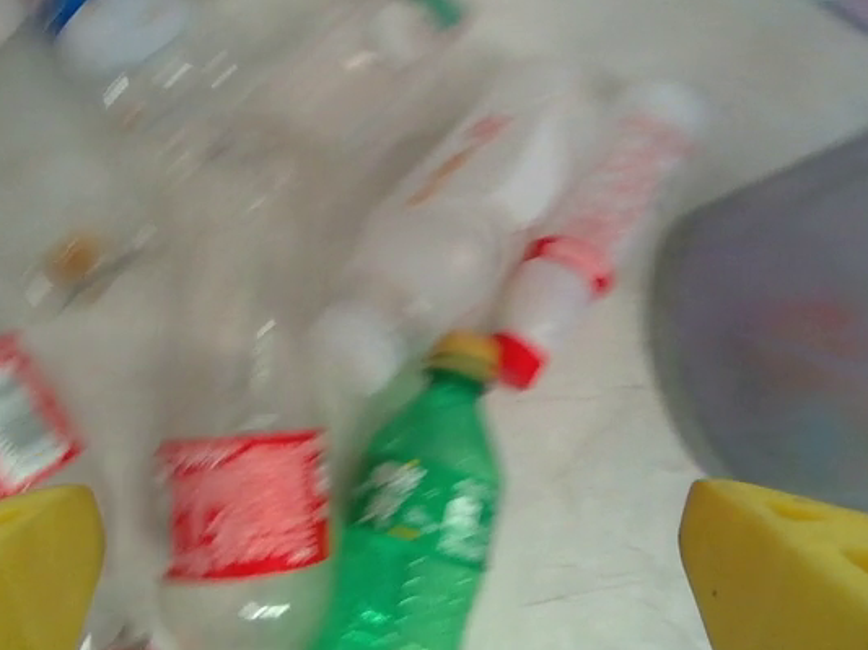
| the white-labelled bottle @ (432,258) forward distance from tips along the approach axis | 17cm. |
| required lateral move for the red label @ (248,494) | Left. |
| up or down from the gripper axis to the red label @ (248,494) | Down. |
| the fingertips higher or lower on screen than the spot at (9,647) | Higher. |
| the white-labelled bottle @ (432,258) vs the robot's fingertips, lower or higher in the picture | Higher. |
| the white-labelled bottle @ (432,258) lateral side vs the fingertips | Right. |
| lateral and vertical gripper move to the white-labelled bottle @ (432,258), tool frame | Right 2cm / down 4cm. |
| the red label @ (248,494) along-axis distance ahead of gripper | 9cm. |
